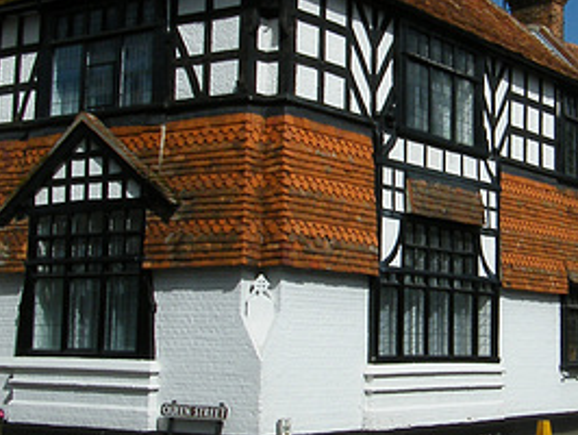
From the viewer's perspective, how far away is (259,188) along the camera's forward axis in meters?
18.1

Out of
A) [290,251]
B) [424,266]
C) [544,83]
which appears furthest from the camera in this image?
[544,83]

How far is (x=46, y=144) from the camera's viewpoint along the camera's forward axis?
21142 mm

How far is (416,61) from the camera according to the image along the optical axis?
21.1m

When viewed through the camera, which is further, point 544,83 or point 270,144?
point 544,83

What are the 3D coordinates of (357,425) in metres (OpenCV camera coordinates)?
(1.09, 3.27, 19.36)

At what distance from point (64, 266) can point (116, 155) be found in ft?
7.35

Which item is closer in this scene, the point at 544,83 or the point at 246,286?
the point at 246,286

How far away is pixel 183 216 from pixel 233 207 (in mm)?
1024

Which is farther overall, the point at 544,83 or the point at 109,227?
the point at 544,83

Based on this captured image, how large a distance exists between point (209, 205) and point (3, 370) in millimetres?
5412

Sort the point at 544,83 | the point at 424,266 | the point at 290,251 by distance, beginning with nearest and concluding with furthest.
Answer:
the point at 290,251 → the point at 424,266 → the point at 544,83

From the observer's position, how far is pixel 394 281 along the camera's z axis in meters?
20.2

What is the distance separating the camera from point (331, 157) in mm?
18921

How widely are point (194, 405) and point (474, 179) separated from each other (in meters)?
7.01

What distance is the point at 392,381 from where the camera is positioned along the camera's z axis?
19.9 meters

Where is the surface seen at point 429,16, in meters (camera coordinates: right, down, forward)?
(2.43, -3.50, 20.99)

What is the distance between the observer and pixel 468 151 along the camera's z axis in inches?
869

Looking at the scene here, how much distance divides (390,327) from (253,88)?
187 inches

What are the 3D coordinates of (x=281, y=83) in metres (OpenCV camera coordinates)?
(-0.11, -2.01, 18.39)

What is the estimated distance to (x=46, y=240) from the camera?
20874 mm

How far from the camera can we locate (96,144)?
65.5 feet

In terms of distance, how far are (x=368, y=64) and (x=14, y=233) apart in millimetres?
6685
